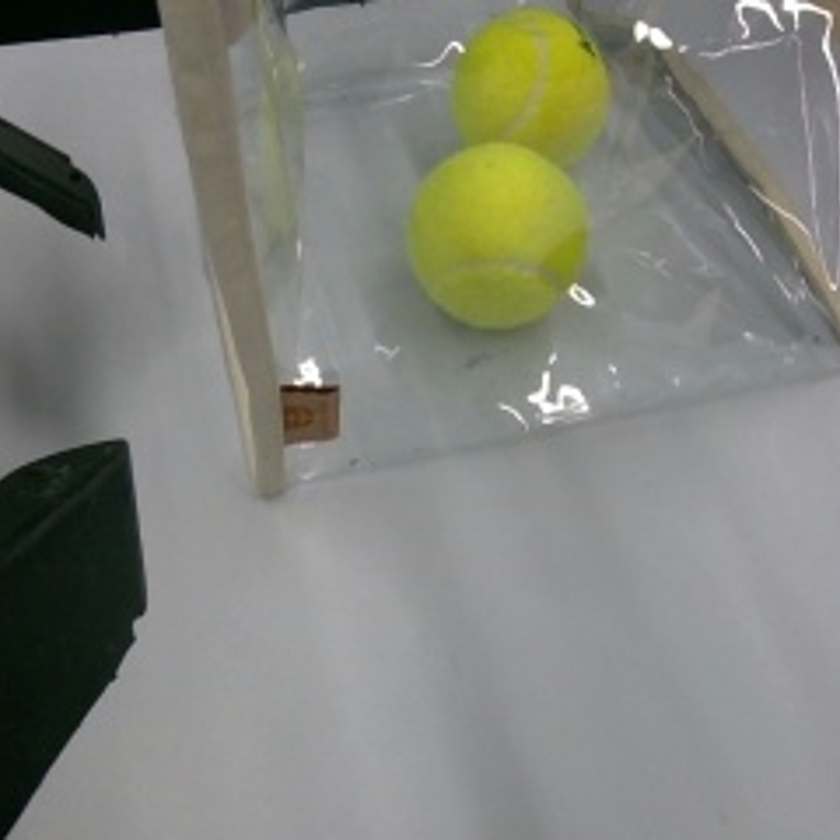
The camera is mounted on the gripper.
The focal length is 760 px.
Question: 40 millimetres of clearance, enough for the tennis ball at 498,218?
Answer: no

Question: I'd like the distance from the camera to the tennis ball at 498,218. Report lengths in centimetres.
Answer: approximately 25.7 centimetres

